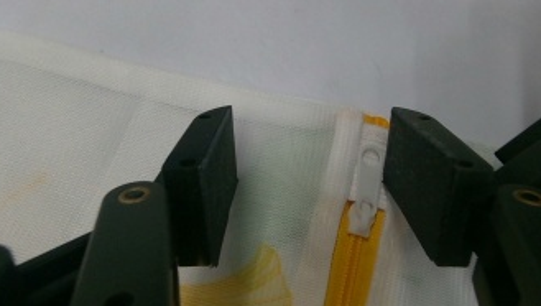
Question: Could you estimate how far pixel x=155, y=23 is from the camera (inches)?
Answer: about 5.3 in

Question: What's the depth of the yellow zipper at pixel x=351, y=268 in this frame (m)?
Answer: about 0.098 m

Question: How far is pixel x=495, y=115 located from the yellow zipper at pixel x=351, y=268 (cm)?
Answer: about 7.4 cm

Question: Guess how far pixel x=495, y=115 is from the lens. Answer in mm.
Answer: about 118 mm

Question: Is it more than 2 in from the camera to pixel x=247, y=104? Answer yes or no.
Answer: yes

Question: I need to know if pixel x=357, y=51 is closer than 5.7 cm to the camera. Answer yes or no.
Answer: no

